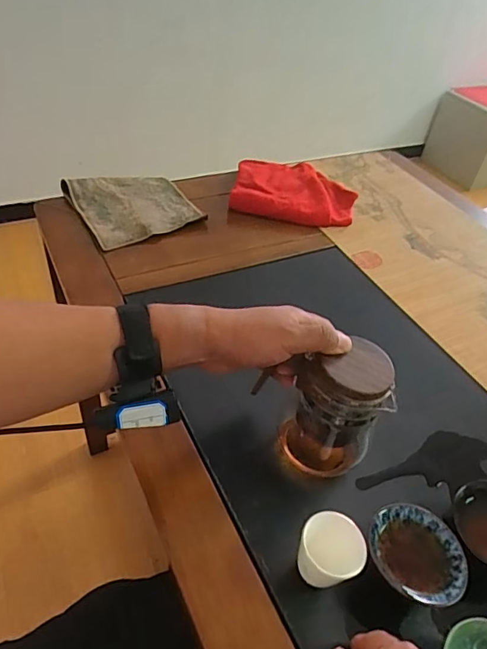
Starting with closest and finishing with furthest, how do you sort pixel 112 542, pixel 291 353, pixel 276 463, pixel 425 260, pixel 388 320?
1. pixel 291 353
2. pixel 276 463
3. pixel 388 320
4. pixel 425 260
5. pixel 112 542

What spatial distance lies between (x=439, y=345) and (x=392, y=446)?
0.183 metres

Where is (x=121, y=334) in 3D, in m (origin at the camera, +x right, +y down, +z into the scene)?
(-0.096, 0.008, 0.374)

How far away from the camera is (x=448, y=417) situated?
0.571 m

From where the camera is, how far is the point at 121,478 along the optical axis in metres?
1.201

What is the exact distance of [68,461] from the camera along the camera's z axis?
121.9 centimetres

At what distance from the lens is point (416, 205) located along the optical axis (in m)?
0.902

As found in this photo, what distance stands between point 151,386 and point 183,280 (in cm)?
31.3

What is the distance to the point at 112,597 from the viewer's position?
0.530 metres

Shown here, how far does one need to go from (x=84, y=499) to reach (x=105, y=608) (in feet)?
2.310

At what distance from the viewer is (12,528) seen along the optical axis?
43.31 inches

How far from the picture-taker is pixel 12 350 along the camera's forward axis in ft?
1.074

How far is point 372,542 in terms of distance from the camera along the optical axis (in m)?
0.417

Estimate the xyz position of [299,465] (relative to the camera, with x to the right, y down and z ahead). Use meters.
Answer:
(0.057, 0.144, 0.487)

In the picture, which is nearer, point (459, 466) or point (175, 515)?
point (175, 515)

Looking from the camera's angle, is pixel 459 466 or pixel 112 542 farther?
pixel 112 542

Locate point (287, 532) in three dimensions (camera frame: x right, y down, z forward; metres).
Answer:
(0.040, 0.192, 0.440)

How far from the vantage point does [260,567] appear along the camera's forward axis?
1.372 ft

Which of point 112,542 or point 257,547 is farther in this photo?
point 112,542

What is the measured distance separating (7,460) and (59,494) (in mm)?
162

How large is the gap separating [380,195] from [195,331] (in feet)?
2.131

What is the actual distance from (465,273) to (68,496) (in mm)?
1017

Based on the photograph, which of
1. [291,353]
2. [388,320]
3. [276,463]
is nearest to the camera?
[291,353]
